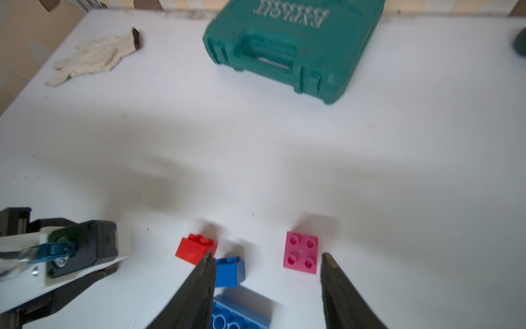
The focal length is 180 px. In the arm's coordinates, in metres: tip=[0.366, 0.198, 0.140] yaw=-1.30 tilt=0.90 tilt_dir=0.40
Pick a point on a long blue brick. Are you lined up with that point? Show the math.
Long blue brick: pixel (239, 314)
Going straight down, the gripper lands at: (281, 259)
Gap right in the image: about -0.044 m
Gap up in the image: about -0.047 m
Image right, in the arm's axes = (cos(yaw), sin(yaw)) = (cos(-1.30), sin(-1.30)) = (0.267, -0.964)
Image up, in the arm's axes = (-sin(yaw), cos(yaw)) = (0.964, 0.267)
Move = gap right * image right + gap up * image up = -0.044 * (0.267, -0.964) + (-0.047) * (0.964, 0.267) = (-0.057, 0.030) m
Goal = tip + move = (0.366, 0.198) + (-0.057, 0.030) = (0.309, 0.228) m
Distance to move = sqrt((-0.057)^2 + 0.030^2) = 0.064 m
Lined up (within 0.02 m)? 0.064 >= 0.02, so no
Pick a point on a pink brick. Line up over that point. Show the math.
Pink brick: pixel (300, 252)
Going straight down, the gripper lands at: (281, 259)
Gap right in the image: about 0.018 m
Gap up in the image: about 0.006 m
Image right, in the arm's axes = (cos(yaw), sin(yaw)) = (cos(-1.30), sin(-1.30)) = (0.267, -0.964)
Image up, in the arm's axes = (-sin(yaw), cos(yaw)) = (0.964, 0.267)
Move = gap right * image right + gap up * image up = 0.018 * (0.267, -0.964) + 0.006 * (0.964, 0.267) = (0.011, -0.016) m
Goal = tip + move = (0.366, 0.198) + (0.011, -0.016) = (0.377, 0.182) m
Distance to move = sqrt(0.011^2 + (-0.016)^2) = 0.019 m
Already lined up (within 0.02 m)? 0.019 < 0.02, so yes
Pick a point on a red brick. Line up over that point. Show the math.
Red brick: pixel (195, 250)
Going straight down, the gripper lands at: (281, 259)
Gap right in the image: about -0.095 m
Gap up in the image: about 0.007 m
Image right, in the arm's axes = (cos(yaw), sin(yaw)) = (cos(-1.30), sin(-1.30)) = (0.267, -0.964)
Image up, in the arm's axes = (-sin(yaw), cos(yaw)) = (0.964, 0.267)
Move = gap right * image right + gap up * image up = -0.095 * (0.267, -0.964) + 0.007 * (0.964, 0.267) = (-0.019, 0.093) m
Goal = tip + move = (0.366, 0.198) + (-0.019, 0.093) = (0.347, 0.291) m
Distance to move = sqrt((-0.019)^2 + 0.093^2) = 0.095 m
Already lined up (within 0.02 m)? 0.095 >= 0.02, so no
